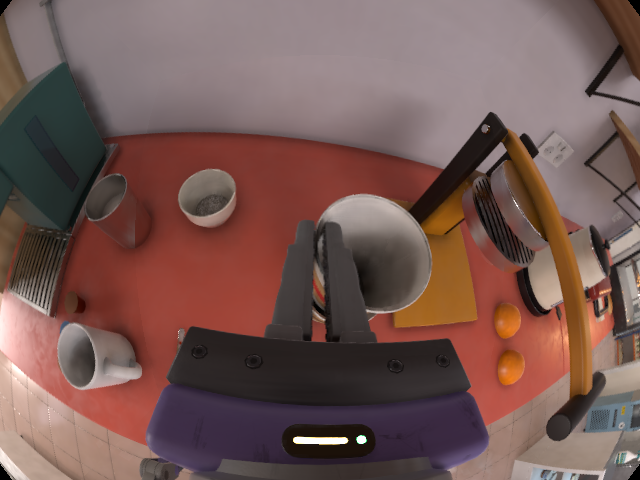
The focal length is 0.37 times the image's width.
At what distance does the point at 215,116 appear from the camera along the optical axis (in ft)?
1.312

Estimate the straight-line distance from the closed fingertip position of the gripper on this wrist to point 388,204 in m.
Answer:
0.061

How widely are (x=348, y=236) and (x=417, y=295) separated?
92 mm

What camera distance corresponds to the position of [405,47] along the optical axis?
26.9 centimetres

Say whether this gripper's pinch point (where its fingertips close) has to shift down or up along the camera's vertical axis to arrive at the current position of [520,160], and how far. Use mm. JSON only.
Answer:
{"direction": "up", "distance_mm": 84}

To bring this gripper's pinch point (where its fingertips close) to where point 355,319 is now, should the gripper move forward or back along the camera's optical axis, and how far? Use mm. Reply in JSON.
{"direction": "back", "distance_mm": 86}

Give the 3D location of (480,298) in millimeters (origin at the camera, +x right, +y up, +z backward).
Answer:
(313, -114, -375)

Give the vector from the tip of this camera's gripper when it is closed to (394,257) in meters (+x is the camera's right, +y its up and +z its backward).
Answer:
(0.068, -0.022, -0.037)

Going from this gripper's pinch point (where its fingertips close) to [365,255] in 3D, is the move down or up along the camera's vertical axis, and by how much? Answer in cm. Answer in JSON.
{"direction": "down", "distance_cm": 2.2}

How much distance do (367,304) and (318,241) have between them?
0.312ft

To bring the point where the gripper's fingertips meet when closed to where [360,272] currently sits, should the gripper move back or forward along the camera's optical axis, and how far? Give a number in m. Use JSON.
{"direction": "forward", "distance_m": 0.092}

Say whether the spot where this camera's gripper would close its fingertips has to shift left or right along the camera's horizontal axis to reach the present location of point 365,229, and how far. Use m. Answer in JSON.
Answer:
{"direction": "right", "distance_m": 0.042}

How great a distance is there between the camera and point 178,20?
205 mm

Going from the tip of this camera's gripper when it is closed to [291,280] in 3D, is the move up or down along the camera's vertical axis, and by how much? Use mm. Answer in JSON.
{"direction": "down", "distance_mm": 24}

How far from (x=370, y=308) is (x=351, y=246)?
101mm

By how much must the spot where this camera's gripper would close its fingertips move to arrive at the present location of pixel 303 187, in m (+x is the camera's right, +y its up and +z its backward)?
(-0.028, 0.086, -0.238)

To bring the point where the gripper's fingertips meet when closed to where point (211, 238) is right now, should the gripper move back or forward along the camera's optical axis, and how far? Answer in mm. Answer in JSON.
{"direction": "forward", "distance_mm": 166}

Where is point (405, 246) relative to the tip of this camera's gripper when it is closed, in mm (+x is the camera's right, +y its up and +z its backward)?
(73, -12, -22)

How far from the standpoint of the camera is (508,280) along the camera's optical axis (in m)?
0.409

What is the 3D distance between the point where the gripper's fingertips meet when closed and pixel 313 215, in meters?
0.219
